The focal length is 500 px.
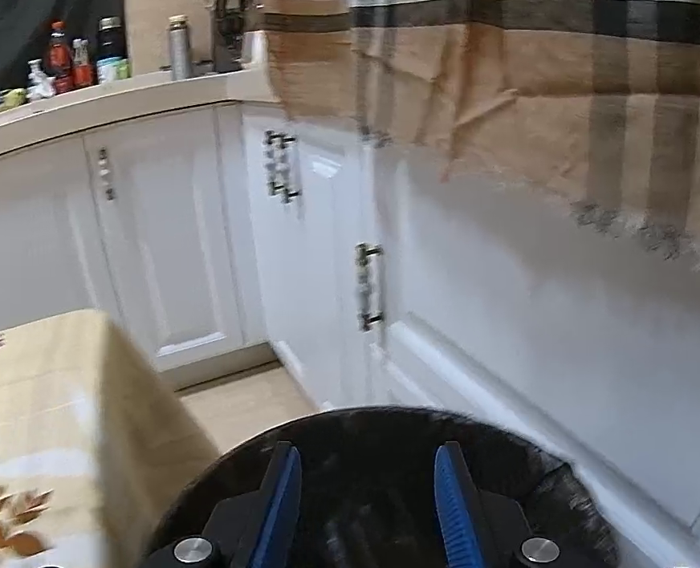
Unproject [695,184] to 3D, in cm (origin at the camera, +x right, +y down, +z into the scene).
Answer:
(16.8, -5.4, 19.7)

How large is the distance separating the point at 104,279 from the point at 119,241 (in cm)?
10.1

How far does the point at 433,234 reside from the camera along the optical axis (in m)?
0.51

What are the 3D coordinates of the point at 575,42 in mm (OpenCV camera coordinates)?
(122, -137, 231)

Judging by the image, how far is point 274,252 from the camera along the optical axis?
3.518ft

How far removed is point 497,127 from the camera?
0.987ft

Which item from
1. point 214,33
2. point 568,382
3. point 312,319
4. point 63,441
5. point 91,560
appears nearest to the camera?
point 91,560

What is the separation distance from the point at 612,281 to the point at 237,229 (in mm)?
998

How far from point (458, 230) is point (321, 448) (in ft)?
0.80

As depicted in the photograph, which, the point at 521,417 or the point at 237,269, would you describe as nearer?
the point at 521,417

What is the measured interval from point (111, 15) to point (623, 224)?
1679 mm

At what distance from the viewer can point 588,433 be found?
0.36 m

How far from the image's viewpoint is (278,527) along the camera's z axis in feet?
0.28

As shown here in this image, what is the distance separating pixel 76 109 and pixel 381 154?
73.3cm

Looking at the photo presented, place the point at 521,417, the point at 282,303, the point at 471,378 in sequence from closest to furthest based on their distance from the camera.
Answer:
the point at 521,417 → the point at 471,378 → the point at 282,303

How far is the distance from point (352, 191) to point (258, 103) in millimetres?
405

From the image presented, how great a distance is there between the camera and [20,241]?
3.091 feet

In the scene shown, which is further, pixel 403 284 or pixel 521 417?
pixel 403 284

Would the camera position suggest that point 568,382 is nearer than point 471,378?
Yes

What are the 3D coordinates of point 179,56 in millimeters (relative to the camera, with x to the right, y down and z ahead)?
(-530, -717, 1365)

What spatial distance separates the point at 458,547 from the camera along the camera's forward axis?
0.08m

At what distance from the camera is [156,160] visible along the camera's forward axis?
103.5 cm

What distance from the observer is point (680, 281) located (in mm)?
261
